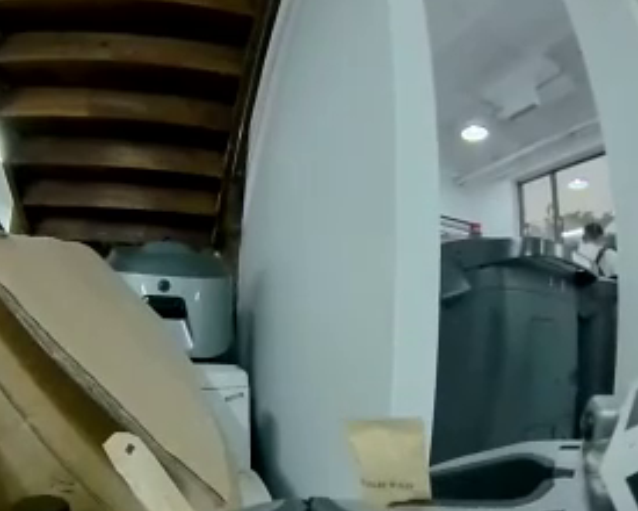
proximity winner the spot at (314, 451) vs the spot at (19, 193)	spot at (314, 451)
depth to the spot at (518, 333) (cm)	72.7
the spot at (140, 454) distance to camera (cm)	15.5
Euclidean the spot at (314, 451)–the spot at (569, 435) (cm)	73.0
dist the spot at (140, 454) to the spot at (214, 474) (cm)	10.1
